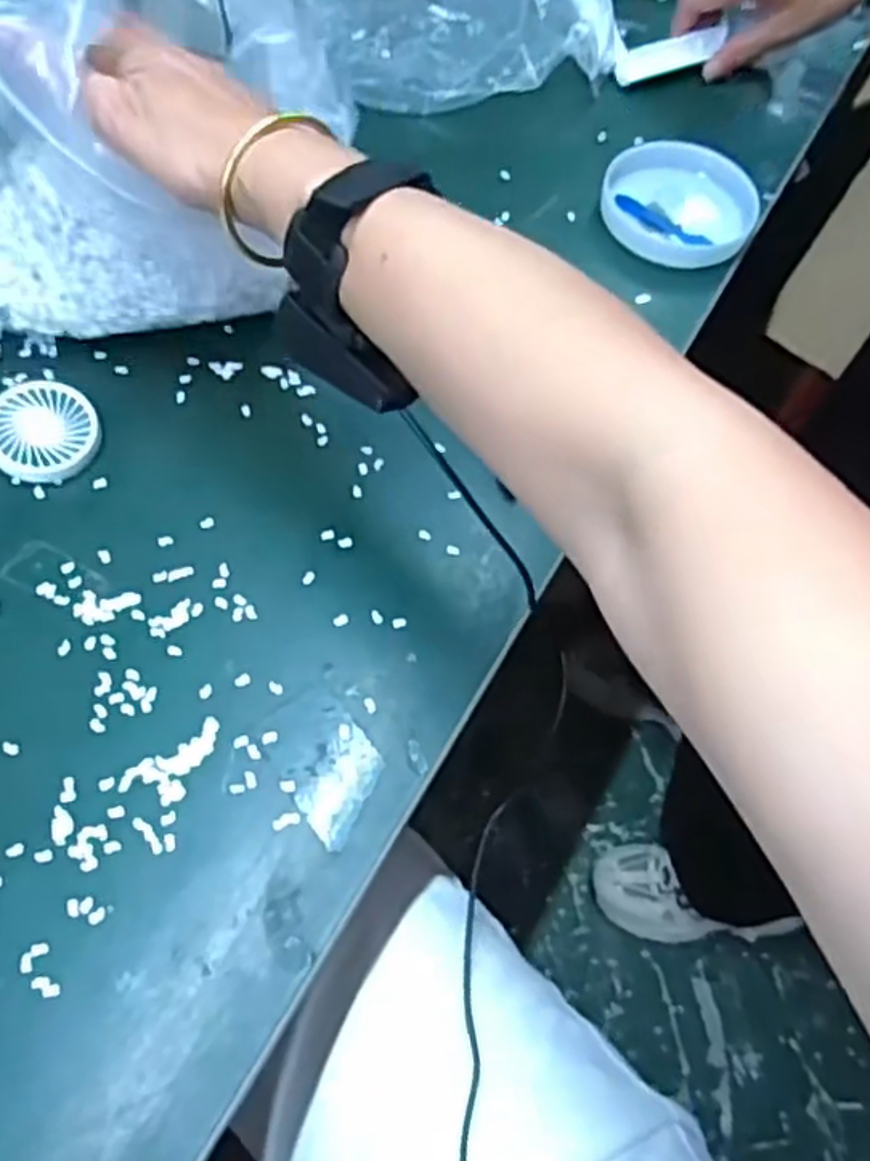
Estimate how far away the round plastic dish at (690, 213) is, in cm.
58.6
